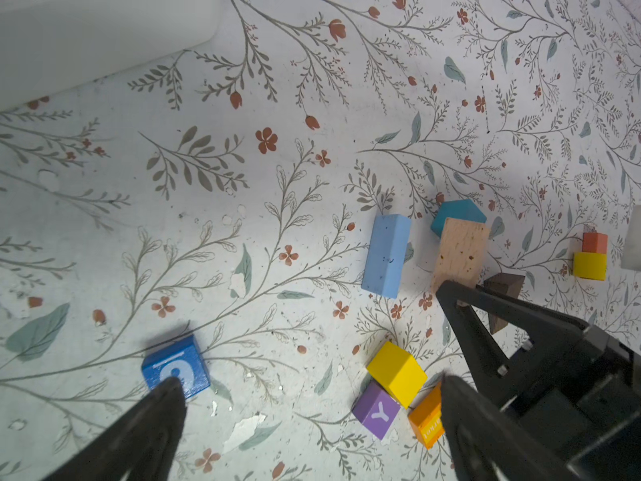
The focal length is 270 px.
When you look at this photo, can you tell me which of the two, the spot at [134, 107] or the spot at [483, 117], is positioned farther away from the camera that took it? the spot at [483, 117]
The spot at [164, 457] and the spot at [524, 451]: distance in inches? 3.9 in
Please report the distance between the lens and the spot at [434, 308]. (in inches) 10.5 in
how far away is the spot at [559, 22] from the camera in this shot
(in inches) 13.5 in
